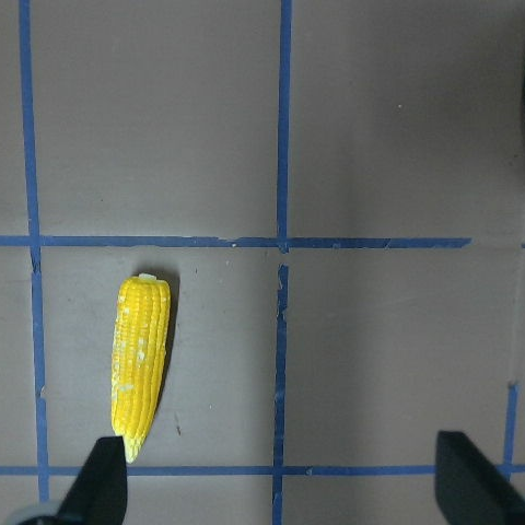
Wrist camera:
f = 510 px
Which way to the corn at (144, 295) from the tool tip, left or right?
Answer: From what I can see, left.
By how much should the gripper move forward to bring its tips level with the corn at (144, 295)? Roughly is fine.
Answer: Estimated 0.29 m.
